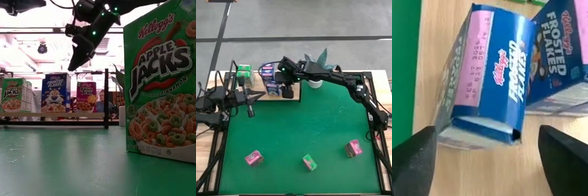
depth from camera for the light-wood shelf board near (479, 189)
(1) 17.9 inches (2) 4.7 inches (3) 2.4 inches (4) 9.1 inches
(4) 9.1 inches
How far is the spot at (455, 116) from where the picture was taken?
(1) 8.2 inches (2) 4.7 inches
(2) 4.7 inches
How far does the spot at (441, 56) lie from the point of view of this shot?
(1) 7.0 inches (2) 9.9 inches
(2) 9.9 inches
